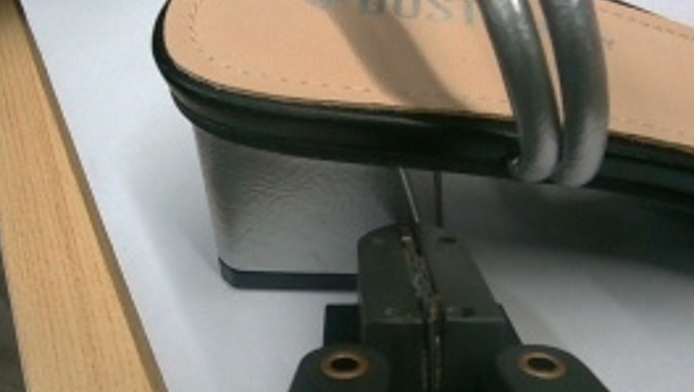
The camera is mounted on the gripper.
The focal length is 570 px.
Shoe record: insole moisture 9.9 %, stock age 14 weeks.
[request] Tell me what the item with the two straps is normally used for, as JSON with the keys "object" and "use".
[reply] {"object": "sandal", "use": "worn on the foot for walking"}
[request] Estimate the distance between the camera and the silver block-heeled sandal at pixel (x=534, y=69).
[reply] approximately 6.7 centimetres
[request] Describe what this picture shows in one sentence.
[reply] A sandal with a silver block heel, silver straps and a tan insole sits on a white surface with a wooden edge, with a dark gripper in front of it.
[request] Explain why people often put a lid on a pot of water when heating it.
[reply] A lid keeps heat and steam in, so the water boils sooner.
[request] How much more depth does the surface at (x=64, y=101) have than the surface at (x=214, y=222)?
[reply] approximately 6.2 centimetres
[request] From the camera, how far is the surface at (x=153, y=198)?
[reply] approximately 14.8 centimetres
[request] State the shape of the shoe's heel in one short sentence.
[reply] The heel is a chunky block with a flat bottom.
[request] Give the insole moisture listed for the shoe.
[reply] 9.9 %
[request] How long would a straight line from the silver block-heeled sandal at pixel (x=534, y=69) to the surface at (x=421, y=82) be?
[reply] approximately 2.7 centimetres
